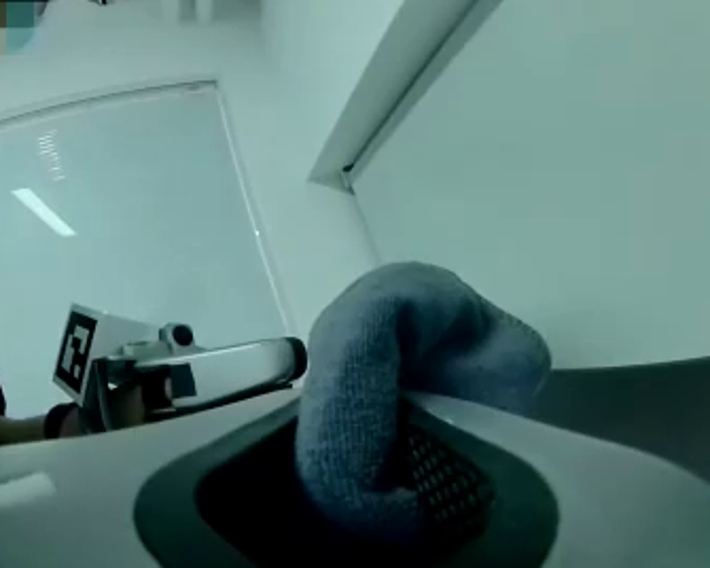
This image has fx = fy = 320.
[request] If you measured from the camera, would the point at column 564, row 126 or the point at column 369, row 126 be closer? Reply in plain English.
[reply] The point at column 564, row 126 is closer.
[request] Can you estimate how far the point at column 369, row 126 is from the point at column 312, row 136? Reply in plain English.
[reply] Roughly 23.8 centimetres.
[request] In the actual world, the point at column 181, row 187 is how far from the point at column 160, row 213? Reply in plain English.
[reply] ~12.5 centimetres
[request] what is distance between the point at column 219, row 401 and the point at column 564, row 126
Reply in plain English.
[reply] 65.6 centimetres or so.
